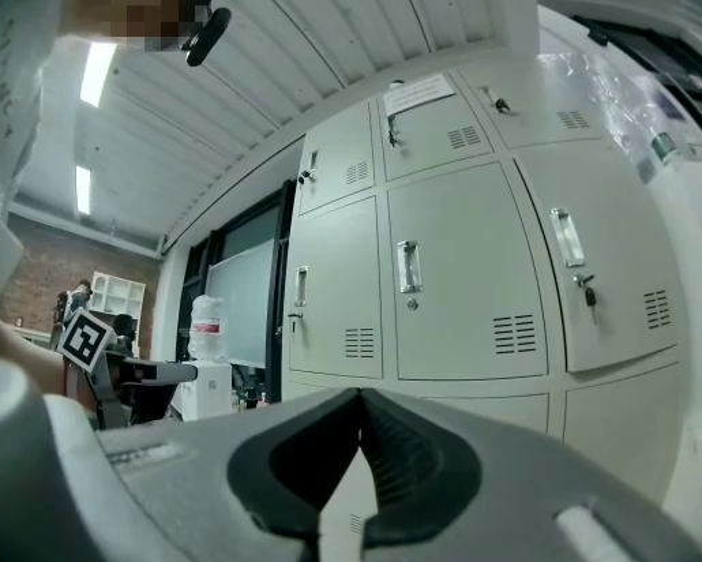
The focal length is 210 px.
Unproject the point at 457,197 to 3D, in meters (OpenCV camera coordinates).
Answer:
(0.219, -0.176, 0.381)

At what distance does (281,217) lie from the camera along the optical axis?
1.905 meters

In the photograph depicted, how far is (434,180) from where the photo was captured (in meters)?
0.417

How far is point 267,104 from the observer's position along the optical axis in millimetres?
1468

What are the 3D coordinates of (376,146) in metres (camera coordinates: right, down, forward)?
(0.072, -0.389, 0.533)

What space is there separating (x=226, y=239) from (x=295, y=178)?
1634 mm

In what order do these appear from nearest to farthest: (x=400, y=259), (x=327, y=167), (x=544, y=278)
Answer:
1. (x=544, y=278)
2. (x=400, y=259)
3. (x=327, y=167)

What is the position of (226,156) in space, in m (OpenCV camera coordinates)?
(-1.436, -1.436, 1.978)

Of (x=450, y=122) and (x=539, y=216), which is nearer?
(x=539, y=216)

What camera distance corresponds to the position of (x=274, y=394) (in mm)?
1488

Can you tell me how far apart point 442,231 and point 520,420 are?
37.0 centimetres

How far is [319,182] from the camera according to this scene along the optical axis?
0.621m

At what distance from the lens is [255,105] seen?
4.778 ft

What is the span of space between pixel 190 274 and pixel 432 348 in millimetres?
4229

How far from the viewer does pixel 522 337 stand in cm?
26.7

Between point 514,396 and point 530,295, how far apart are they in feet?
0.555

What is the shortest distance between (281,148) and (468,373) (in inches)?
86.04

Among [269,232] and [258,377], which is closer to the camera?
[258,377]

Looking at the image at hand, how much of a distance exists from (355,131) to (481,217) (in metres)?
0.515

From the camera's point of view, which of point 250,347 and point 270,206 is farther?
point 270,206

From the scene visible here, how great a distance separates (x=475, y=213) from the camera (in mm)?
355

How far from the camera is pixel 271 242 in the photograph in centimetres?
204.3

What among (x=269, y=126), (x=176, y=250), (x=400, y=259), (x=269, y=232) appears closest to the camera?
(x=400, y=259)
